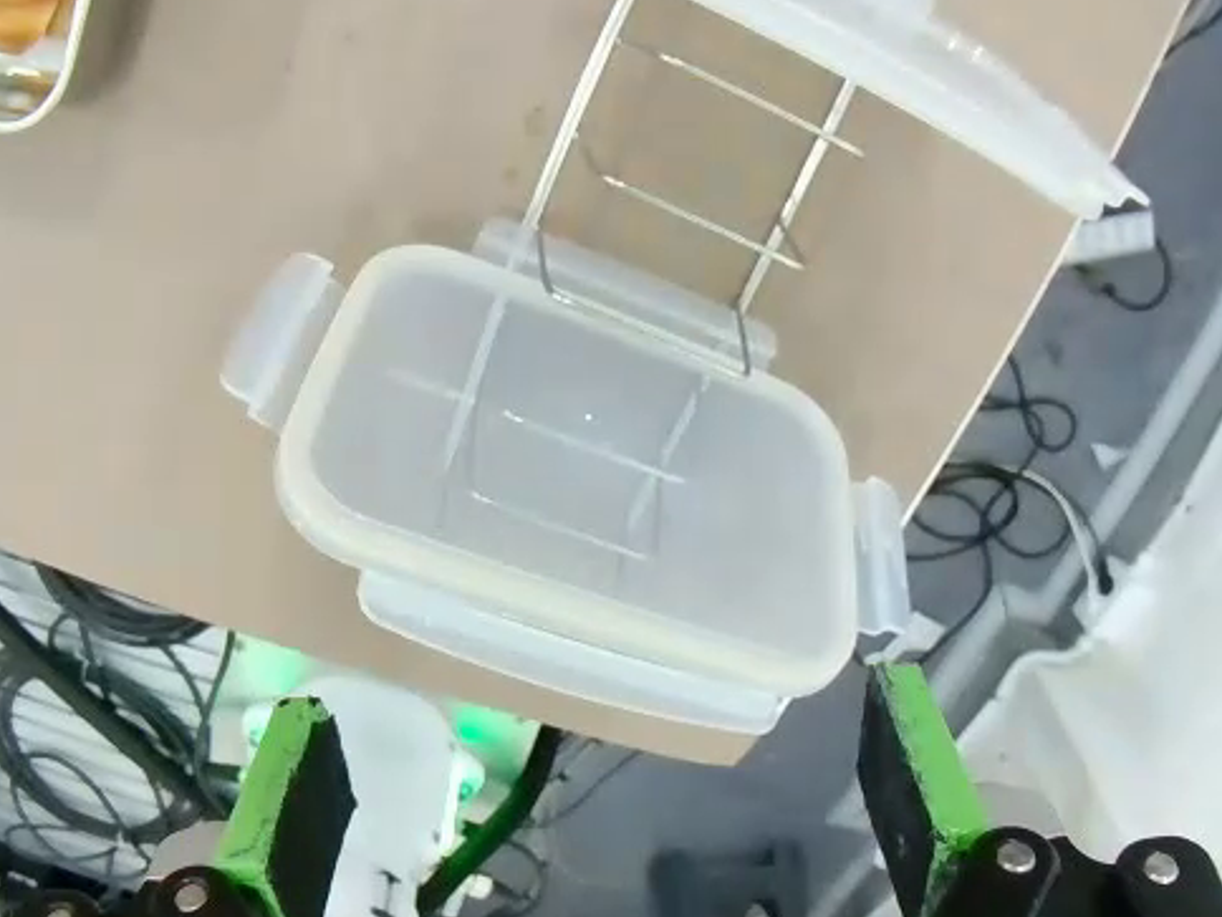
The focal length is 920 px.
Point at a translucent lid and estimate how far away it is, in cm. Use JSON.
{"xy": [503, 448], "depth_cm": 27.1}
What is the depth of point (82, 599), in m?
0.580
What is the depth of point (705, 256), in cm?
35.3
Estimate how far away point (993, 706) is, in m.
1.639
